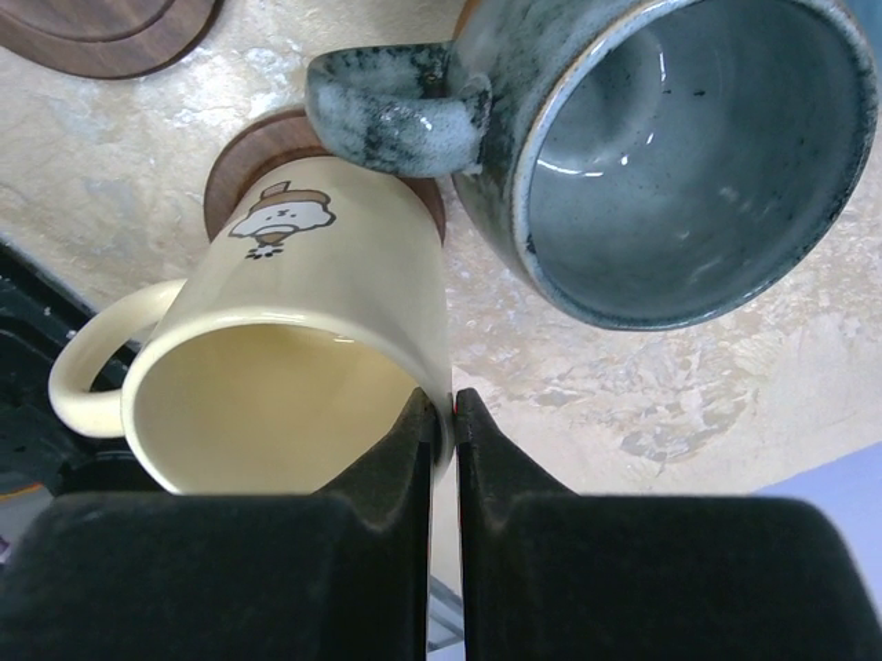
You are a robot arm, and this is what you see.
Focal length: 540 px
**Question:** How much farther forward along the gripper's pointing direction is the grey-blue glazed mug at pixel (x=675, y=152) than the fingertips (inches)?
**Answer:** Around 3.2 in.

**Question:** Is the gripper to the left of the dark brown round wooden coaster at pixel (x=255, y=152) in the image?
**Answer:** Nope.

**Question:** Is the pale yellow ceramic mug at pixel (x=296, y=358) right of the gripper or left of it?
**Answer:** Left.

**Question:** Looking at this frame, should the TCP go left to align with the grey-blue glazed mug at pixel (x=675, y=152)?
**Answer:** Nope.

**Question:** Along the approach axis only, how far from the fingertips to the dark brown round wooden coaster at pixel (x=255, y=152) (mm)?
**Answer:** Around 82 mm.

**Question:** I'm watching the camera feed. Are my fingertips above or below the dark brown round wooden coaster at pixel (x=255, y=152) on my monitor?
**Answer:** Below.

